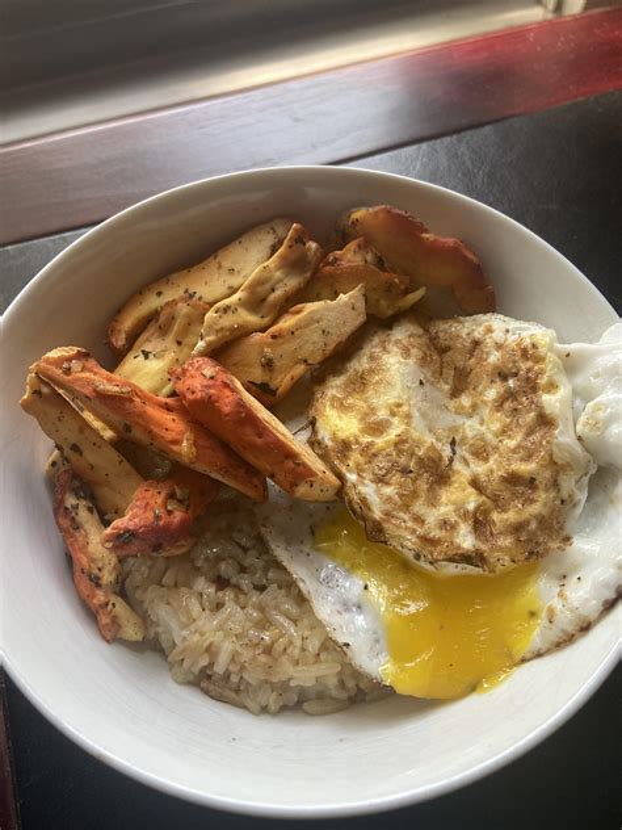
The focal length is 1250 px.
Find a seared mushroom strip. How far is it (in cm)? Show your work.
Location: (198, 281)
Edges: (108, 335), (290, 226)
Size in the image = sqrt((290 - 108)^2 + (335 - 226)^2) = 212 px
Real size ≈ 6.6 cm
Depth = focal length * real size / size in the image = 1250 * 6.6 / 212 = 38.9 cm
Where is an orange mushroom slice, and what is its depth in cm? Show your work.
Location: (147, 418)
Edges: (42, 357), (265, 491)
Size in the image = sqrt((265 - 42)^2 + (491 - 357)^2) = 260 px
Real size ≈ 7.4 cm
Depth = focal length * real size / size in the image = 1250 * 7.4 / 260 = 35.6 cm
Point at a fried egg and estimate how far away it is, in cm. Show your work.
Location: (456, 440)
Edges: (335, 369), (579, 511)
Size in the image = sqrt((579 - 335)^2 + (511 - 369)^2) = 282 px
Real size ≈ 8.2 cm
Depth = focal length * real size / size in the image = 1250 * 8.2 / 282 = 36.3 cm
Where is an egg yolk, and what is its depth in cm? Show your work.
Location: (438, 616)
Edges: (315, 543), (517, 661)
Size in the image = sqrt((517 - 315)^2 + (661 - 543)^2) = 234 px
Real size ≈ 6.6 cm
Depth = focal length * real size / size in the image = 1250 * 6.6 / 234 = 35.3 cm
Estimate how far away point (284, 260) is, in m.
0.378
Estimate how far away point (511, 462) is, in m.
0.357
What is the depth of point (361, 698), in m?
0.367
